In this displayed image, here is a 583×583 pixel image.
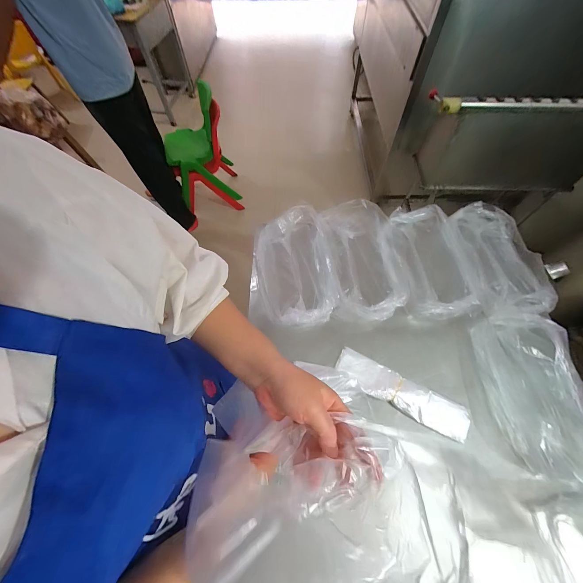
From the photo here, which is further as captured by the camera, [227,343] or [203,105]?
[203,105]

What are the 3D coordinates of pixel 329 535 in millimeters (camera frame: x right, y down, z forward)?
(31, 196, 208)

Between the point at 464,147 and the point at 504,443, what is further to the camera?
the point at 464,147

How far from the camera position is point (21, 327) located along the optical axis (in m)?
0.157

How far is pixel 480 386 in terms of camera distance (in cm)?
62.7

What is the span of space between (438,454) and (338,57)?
2.768 m

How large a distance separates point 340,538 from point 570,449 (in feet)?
2.101

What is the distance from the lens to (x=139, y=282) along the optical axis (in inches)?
10.15

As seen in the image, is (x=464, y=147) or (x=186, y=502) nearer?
(x=186, y=502)

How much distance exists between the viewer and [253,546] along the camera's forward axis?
209 millimetres

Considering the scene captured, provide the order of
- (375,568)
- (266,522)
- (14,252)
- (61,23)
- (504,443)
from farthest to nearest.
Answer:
(61,23) > (504,443) > (266,522) > (375,568) > (14,252)

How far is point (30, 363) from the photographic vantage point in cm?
16.0

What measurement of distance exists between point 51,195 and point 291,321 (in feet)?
1.579

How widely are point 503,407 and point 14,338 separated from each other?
81.4 cm

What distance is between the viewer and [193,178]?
1578 mm

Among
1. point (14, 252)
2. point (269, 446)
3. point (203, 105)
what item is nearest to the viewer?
point (14, 252)

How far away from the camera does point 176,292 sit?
0.337 meters

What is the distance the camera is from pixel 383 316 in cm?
63.3

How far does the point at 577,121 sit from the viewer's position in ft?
3.244

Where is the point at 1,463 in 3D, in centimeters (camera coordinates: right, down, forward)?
(-14.8, 8.8, 13.2)

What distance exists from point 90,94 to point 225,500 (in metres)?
1.534

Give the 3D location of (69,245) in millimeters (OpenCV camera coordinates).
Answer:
(-175, -36, 203)

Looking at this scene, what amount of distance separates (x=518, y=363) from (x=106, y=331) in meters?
0.805
